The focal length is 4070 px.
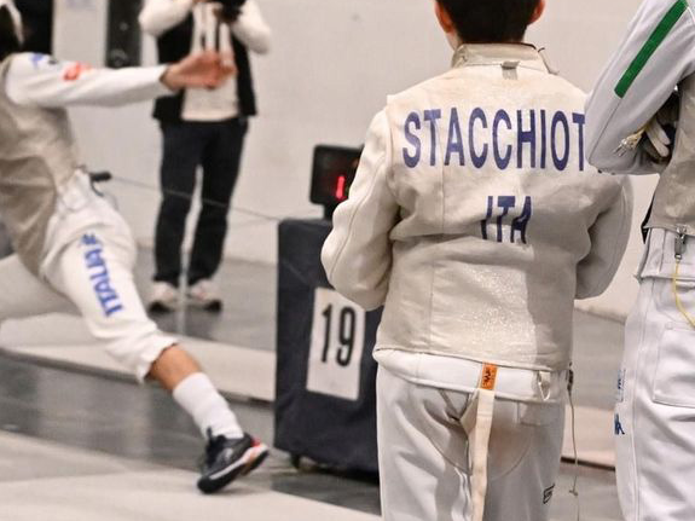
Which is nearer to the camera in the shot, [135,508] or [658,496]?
[658,496]

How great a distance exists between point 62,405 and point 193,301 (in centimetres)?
492

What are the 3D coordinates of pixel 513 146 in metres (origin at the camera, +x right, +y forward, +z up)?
(0.24, 5.96, 0.17)

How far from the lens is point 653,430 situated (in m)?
5.54

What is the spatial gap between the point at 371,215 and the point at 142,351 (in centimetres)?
461

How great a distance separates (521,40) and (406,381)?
0.65 metres

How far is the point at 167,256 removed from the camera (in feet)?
56.9

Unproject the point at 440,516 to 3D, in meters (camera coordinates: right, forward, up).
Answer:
(0.14, 5.92, -0.37)

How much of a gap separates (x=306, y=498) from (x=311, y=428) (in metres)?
0.60

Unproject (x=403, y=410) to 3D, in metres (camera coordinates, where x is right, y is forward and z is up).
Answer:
(0.08, 5.95, -0.22)

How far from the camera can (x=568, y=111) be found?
238 inches

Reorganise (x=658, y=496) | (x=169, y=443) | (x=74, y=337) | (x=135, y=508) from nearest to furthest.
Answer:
(x=658, y=496) → (x=135, y=508) → (x=169, y=443) → (x=74, y=337)

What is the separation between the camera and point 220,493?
1031 centimetres

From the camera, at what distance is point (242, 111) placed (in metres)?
17.5

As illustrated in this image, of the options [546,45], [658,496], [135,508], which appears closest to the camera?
[658,496]

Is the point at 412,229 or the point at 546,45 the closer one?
the point at 412,229

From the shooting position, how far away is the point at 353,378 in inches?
420

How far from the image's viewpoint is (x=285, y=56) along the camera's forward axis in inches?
826

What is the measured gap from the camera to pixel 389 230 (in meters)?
6.11

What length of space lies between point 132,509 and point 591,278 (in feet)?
12.5

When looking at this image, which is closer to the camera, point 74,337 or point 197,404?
point 197,404

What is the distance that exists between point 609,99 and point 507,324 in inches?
20.9

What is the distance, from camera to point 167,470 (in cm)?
1092
